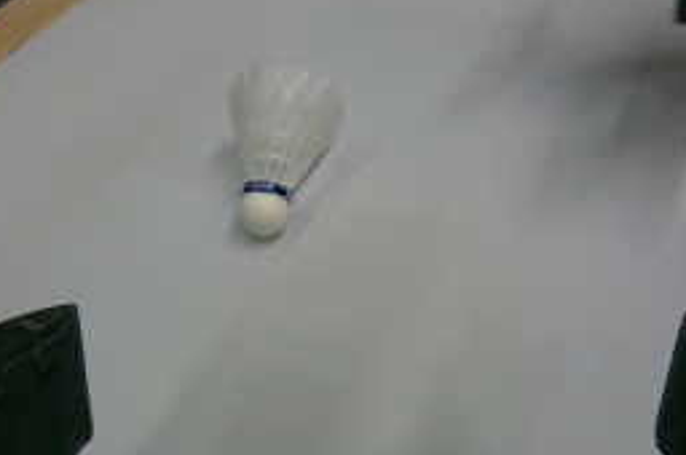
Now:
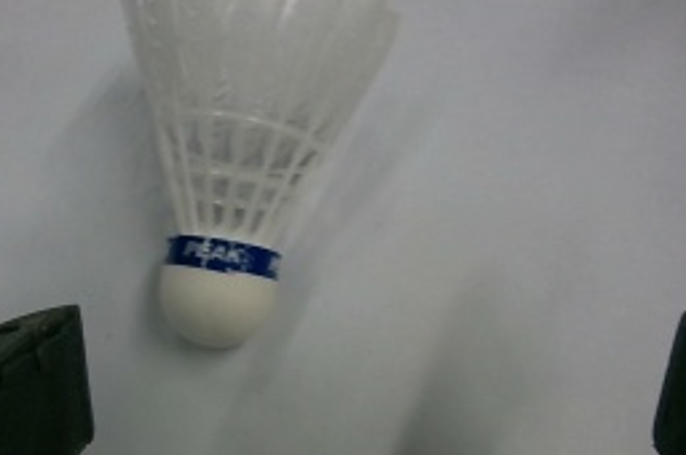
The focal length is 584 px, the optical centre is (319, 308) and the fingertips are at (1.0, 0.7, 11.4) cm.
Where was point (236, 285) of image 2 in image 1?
[268, 199]
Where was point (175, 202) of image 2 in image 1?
[246, 170]
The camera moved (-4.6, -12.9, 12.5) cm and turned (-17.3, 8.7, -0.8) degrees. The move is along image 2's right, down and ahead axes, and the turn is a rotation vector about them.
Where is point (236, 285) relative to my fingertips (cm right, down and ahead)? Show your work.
In image 1: (268, 199)
Lens distortion: small
With the camera's turn undone = (268, 199) rotated by (17.3, -8.7, 0.8) degrees = (168, -9)
Parallax in y = -9 - 285 = -294 px
Pixels from centre = -9 - 308 = -317 px
Depth = (focal length × move down - pixels from centre × move ahead) / parallax = (584 × (-12.9) - (-317) × 12.5) / (-294) = (-7533.6 - (-3962.5)) / (-294) = -3571.1 / (-294) = 12.1 cm
Right of the camera = (x - centre x) × depth / focal length = (236 - 319) × 12.1 / 584 = -1.7 cm
Down from the camera = (y - centre y) × depth / focal length = (285 - 308) × 12.1 / 584 = -0.5 cm
From the fingertips = (right, down, depth) - fingertips = (-1.7, -0.5, 12.1) - (1.0, 0.7, 11.4) = (-2.7, -1.2, 0.7) cm
Between the fingers? maybe
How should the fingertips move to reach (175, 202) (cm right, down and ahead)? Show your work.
In image 1: (246, 170)
Lens distortion: small
With the camera's turn undone = (246, 170) rotated by (17.3, -8.7, 0.8) degrees = (140, -48)
Parallax in y = -48 - 202 = -250 px
Pixels from centre = -48 - 308 = -356 px
Depth = (focal length × move down - pixels from centre × move ahead) / parallax = (584 × (-12.9) - (-356) × 12.5) / (-250) = (-7533.6 - (-4450)) / (-250) = -3083.6 / (-250) = 12.3 cm
Right of the camera = (x - centre x) × depth / focal length = (175 - 319) × 12.3 / 584 = -3.0 cm
Down from the camera = (y - centre y) × depth / focal length = (202 - 308) × 12.3 / 584 = -2.2 cm
From the fingertips = (right, down, depth) - fingertips = (-3.0, -2.2, 12.3) - (1.0, 0.7, 11.4) = (-4.0, -2.9, 0.9) cm
Between the fingers? no
